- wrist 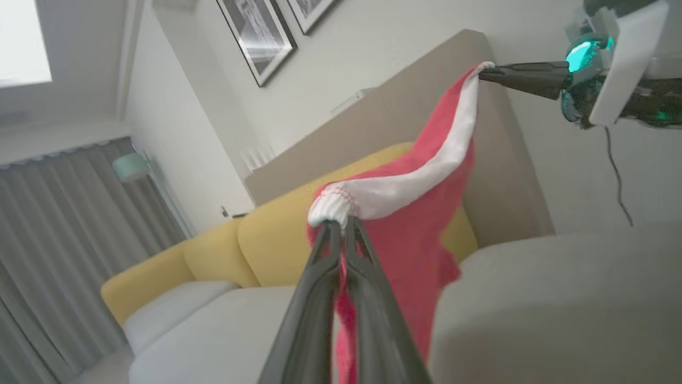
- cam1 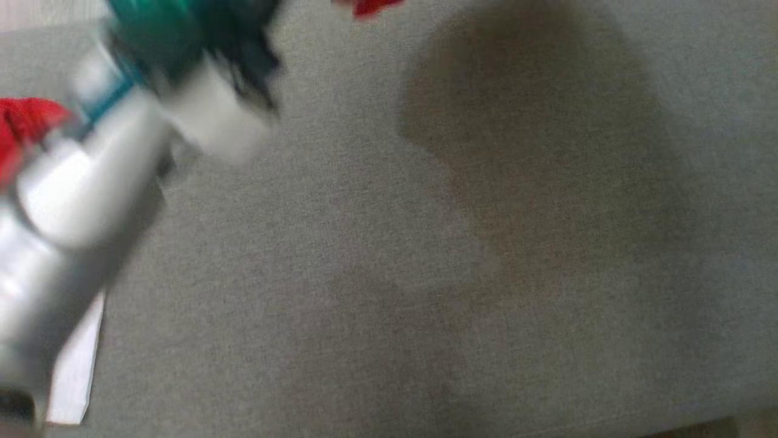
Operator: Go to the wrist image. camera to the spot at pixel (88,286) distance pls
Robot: 2451 mm.
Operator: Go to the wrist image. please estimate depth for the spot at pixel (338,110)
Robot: Close to 1139 mm.
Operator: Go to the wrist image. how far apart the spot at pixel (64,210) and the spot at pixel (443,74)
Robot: 3514 mm or so.
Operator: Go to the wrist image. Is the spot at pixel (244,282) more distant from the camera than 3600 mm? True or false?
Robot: false
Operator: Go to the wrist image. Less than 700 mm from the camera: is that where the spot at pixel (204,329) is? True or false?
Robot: false
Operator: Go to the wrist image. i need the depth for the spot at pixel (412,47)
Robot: Somewhere near 1045 mm.
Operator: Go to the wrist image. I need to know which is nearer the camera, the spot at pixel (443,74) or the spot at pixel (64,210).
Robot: The nearer one is the spot at pixel (443,74).
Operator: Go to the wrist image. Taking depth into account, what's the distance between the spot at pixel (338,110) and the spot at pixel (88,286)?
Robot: Roughly 3058 mm in a straight line.
